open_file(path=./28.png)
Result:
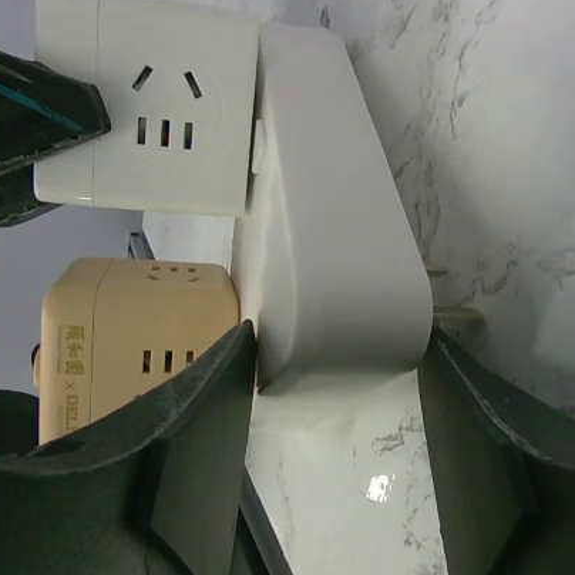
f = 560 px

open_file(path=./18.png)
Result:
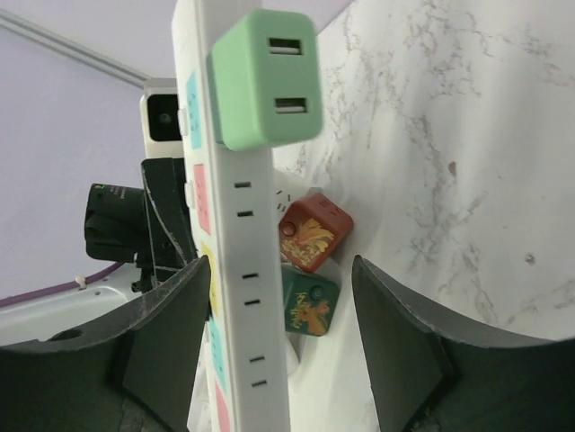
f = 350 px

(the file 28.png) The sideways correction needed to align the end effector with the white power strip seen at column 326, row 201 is 2 millimeters left.
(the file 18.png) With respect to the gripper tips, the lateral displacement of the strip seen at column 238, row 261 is 19 millimeters left.
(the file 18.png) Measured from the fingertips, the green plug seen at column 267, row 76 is 76 millimeters away.
